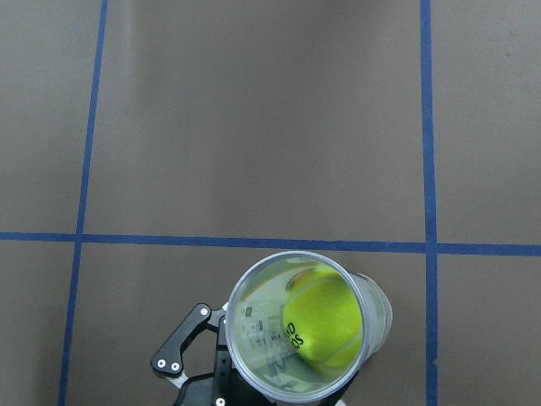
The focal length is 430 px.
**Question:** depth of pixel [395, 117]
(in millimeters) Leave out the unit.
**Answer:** 436

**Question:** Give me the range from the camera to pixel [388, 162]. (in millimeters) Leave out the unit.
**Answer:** 431

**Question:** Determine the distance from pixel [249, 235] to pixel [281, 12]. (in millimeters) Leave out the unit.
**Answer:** 256

